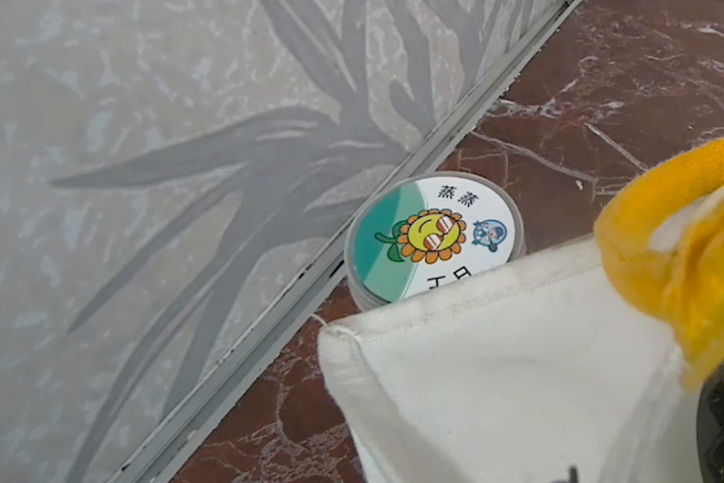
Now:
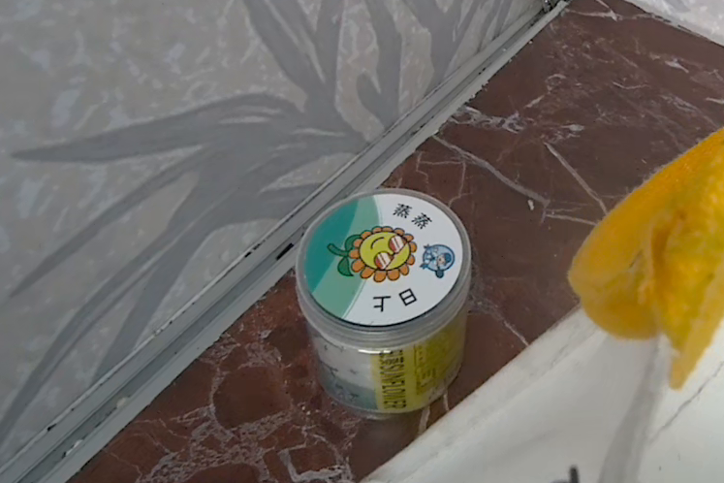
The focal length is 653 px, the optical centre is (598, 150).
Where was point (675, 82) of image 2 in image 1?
[711, 47]
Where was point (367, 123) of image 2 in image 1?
[405, 132]
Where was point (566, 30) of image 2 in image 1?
[592, 14]
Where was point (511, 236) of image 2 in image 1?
[562, 217]
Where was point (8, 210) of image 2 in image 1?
[55, 241]
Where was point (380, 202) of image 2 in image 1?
[424, 186]
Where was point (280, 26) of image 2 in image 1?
[305, 35]
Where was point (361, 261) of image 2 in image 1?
[410, 245]
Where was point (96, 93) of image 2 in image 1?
[128, 114]
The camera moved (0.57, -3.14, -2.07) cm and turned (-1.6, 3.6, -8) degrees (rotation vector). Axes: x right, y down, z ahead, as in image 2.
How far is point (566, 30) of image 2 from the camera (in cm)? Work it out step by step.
Same point in image 1: (592, 14)
Lens distortion: small, but non-square pixels can throw off triangulation
Estimated depth ≈ 63.1 cm
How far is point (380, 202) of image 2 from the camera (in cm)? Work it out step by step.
Same point in image 1: (424, 186)
Lens distortion: small
Without the rotation = (424, 186) rotated by (1.6, -3.6, 8) degrees = (377, 140)
Disparity in y = 140 - 202 = -62 px
Pixels from centre = 140 - 150 = -10 px
Depth = (focal length * move down - pixels from centre * move ahead) / disparity = (653 * (-3.14) - (-10) * (-2.07)) / (-62) = (-2050.42 - 20.7) / (-62) = -2071.12 / (-62) = 33.4 cm
